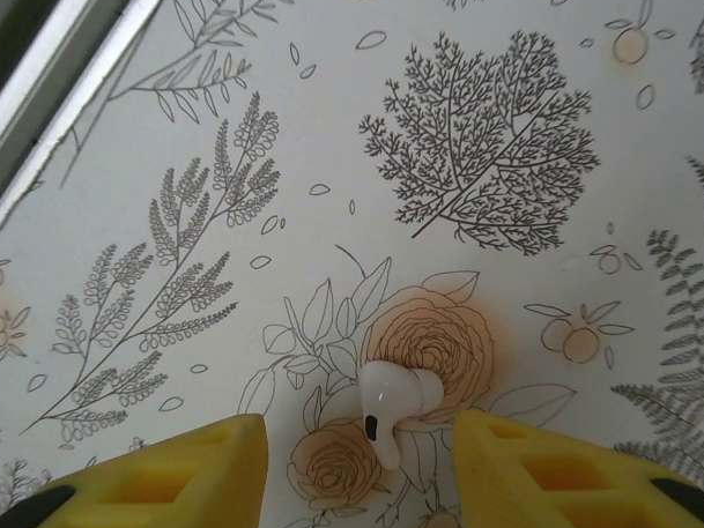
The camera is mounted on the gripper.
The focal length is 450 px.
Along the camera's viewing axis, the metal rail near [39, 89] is 11.4 centimetres out.
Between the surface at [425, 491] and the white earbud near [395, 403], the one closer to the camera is the white earbud near [395, 403].
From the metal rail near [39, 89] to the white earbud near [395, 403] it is 12.0 centimetres.
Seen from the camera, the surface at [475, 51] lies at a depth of 11.6 centimetres.
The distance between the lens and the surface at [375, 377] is 11.2 centimetres.
